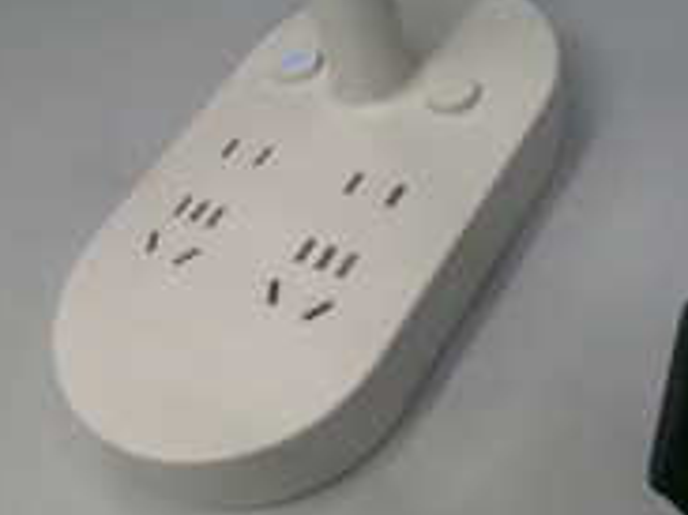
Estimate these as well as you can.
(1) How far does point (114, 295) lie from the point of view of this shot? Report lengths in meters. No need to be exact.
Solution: Estimated at 0.22m.
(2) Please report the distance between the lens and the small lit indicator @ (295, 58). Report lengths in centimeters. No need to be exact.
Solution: The depth is 26cm.
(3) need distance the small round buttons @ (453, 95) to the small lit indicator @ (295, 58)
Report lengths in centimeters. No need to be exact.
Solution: approx 5cm
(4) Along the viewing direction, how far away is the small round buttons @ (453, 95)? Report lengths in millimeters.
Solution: Approximately 229mm.
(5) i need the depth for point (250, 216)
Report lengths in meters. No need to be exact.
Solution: Close to 0.22m.
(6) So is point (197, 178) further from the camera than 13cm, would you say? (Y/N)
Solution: Y
